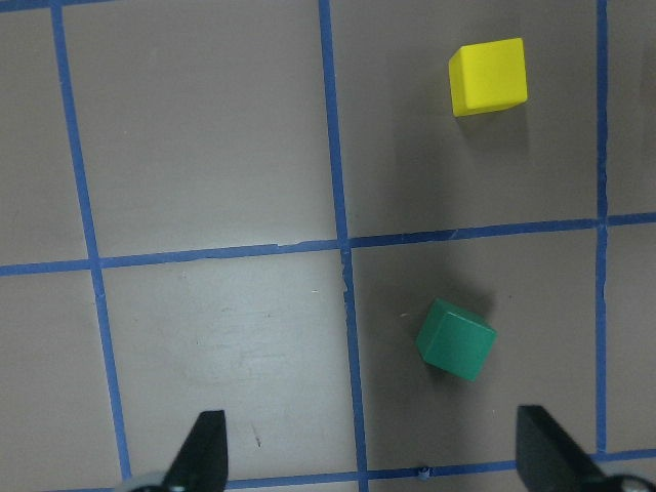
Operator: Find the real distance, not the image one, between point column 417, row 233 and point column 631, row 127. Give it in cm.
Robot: 21.5 cm
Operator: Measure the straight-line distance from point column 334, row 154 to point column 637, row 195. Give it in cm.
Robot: 28.2 cm
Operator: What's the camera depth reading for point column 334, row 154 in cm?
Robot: 43.5 cm
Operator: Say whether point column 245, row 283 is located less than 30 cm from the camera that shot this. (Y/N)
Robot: N
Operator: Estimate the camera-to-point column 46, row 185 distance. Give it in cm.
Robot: 44.0 cm
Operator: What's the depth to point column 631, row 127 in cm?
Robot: 43.0 cm
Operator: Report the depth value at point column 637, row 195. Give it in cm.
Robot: 43.8 cm
